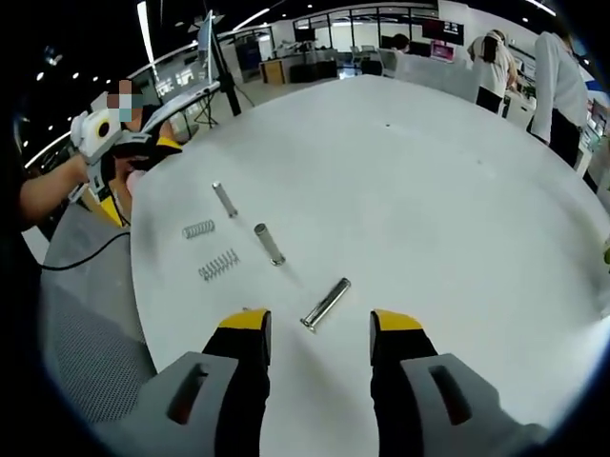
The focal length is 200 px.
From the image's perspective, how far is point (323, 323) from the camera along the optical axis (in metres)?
0.167

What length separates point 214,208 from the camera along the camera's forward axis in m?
0.292

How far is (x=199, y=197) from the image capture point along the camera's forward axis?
1.049ft

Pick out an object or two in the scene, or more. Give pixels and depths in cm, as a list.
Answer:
- toppled pin (324,303): 17.6 cm

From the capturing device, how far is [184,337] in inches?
6.49

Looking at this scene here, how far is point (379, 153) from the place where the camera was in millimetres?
323

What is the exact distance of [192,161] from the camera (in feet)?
1.412

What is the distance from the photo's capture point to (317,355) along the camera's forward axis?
14.8 centimetres

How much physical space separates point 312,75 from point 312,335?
4975 millimetres

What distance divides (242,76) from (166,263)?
573.1 centimetres

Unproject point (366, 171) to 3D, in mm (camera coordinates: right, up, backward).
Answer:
(81, 81, -294)

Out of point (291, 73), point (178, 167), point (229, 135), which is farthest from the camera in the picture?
point (291, 73)

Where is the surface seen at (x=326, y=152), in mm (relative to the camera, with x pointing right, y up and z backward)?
(23, 128, -343)

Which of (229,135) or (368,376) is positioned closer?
(368,376)

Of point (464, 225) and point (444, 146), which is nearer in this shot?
point (464, 225)

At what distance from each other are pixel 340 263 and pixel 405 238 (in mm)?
79

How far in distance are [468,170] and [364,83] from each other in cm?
68.8

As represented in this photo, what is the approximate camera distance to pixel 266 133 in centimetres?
44.3
